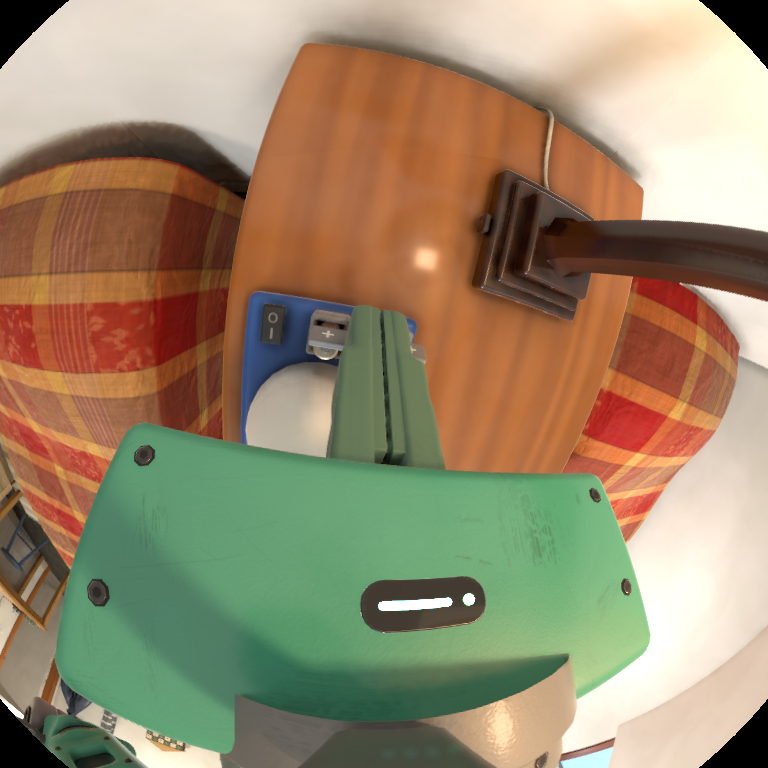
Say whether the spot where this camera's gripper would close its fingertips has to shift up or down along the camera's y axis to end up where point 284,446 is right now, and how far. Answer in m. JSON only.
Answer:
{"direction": "down", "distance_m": 0.074}

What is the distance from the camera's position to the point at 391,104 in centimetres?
16.0

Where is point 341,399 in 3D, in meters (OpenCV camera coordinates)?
(-0.011, 0.004, 0.077)

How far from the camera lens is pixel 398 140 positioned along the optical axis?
17.3cm

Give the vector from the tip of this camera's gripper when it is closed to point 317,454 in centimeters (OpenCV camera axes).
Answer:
(-3.5, 7.8, 3.0)

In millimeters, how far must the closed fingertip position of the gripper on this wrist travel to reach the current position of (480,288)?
107

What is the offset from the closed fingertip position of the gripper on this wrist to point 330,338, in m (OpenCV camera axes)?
(-0.020, 0.015, -0.008)

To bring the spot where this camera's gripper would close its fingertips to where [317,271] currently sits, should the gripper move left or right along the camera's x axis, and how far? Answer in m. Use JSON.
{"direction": "left", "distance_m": 0.044}

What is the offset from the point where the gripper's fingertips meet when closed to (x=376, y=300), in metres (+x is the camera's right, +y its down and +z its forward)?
(-0.001, -0.026, 0.076)

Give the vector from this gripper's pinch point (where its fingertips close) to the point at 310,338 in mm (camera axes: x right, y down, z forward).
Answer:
(-28, 16, -11)

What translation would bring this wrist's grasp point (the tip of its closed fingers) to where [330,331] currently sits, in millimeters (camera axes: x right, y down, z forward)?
(-20, 11, -4)

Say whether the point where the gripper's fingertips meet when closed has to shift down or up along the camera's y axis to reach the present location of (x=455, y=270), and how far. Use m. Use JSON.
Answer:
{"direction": "up", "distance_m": 0.052}

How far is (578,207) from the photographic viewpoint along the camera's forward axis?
20.4cm

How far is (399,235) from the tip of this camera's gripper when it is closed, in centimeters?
9.6

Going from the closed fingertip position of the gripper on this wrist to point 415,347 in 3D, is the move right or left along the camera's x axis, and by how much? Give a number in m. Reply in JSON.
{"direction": "right", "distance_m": 0.020}

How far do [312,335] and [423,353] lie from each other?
0.053m

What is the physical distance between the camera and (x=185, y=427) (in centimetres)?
56.3

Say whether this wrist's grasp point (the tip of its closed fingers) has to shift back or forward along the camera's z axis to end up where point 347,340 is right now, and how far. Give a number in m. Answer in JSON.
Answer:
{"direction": "back", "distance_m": 0.032}
